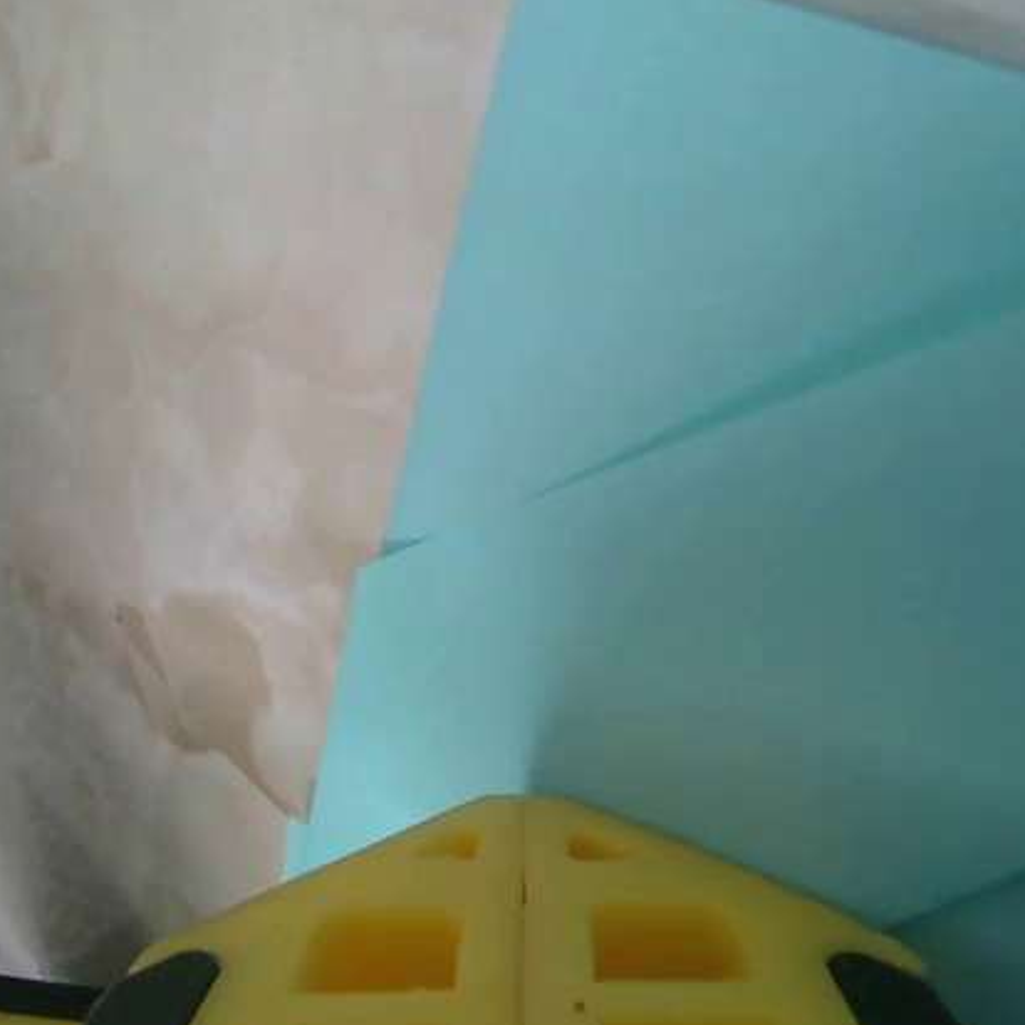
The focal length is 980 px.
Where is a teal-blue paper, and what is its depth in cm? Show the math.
Position in the image: (912, 630)
Edge pixels: (762, 413), (975, 890)
Apparent span = sqrt((975 - 762)^2 + (890 - 413)^2) = 522 px
Actual span ≈ 3.6 cm
Distance from the camera = focal length * actual span / apparent span = 980 * 3.6 / 522 = 6.8 cm
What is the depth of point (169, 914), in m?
0.16
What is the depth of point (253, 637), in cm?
12.2
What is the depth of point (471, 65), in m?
0.08
